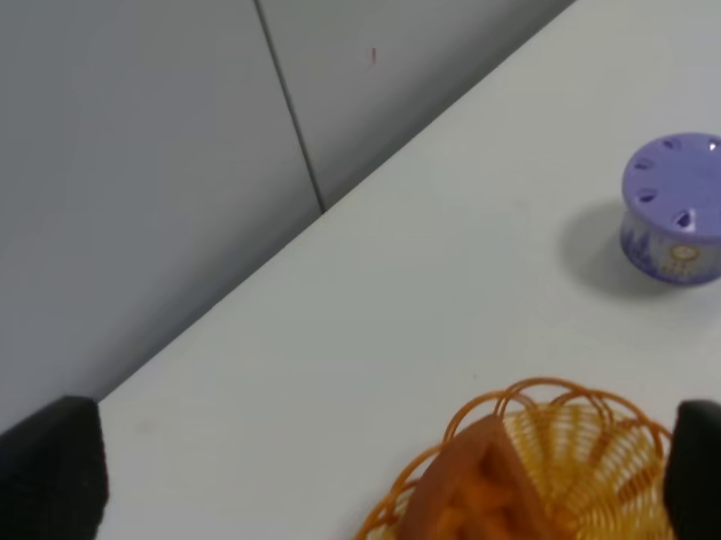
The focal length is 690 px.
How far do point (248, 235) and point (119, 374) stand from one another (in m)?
0.126

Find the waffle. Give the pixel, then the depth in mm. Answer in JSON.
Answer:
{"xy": [473, 499], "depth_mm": 302}

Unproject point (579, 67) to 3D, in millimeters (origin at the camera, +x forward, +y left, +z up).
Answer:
(534, -167, 155)

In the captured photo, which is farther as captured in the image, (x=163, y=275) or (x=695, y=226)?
(x=163, y=275)

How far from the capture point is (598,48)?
54.3cm

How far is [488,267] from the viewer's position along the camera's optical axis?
1.446ft

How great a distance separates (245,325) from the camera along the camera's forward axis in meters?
0.442

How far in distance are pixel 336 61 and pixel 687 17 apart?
0.942 feet

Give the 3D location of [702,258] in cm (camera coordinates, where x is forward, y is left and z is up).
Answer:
(37.7, -18.4, 0.6)

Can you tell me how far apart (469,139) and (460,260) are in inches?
4.30

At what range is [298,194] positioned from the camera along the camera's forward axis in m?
0.514

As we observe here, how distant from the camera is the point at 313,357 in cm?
42.2

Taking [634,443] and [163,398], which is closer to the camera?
[634,443]

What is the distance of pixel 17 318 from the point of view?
1.278 ft

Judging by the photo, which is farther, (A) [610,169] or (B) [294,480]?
(A) [610,169]

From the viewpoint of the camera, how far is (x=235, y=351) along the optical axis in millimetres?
432

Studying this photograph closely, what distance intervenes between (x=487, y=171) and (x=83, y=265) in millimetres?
270

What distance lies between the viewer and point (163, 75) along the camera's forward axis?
38.1cm
